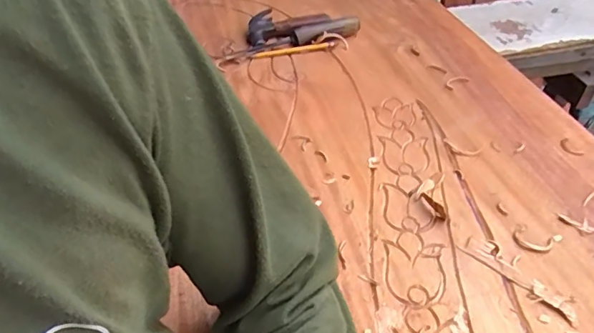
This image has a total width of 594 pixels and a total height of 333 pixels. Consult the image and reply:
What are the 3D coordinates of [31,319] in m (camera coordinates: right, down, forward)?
(-0.111, 0.064, 0.205)

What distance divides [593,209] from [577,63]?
20.64 inches

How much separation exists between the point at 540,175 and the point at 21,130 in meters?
0.590

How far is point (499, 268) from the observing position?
1.677 ft

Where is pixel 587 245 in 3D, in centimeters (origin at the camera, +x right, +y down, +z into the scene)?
(31.6, 8.6, 53.8)

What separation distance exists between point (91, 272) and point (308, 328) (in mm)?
179

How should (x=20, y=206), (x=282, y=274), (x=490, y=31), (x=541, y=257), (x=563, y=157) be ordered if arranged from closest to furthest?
(x=20, y=206) → (x=282, y=274) → (x=541, y=257) → (x=563, y=157) → (x=490, y=31)

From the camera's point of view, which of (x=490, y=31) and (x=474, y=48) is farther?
(x=490, y=31)

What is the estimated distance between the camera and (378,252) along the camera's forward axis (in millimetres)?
527

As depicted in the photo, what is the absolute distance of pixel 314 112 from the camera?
27.85 inches

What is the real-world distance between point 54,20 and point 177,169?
9.6 centimetres

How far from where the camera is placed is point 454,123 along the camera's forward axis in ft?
2.266

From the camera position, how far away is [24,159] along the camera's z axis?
194mm

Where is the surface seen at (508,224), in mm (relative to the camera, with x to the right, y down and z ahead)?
(238, 65, 555)

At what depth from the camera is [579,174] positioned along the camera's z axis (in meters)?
0.616

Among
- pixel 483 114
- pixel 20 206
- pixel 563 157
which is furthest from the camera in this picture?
pixel 483 114

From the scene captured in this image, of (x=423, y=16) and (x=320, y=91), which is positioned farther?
(x=423, y=16)

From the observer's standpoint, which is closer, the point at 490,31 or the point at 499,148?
the point at 499,148

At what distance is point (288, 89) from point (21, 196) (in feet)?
1.881

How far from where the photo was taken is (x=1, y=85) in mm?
190

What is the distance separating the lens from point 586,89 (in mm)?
942

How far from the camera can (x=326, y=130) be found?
0.678 meters

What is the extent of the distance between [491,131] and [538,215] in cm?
15.4
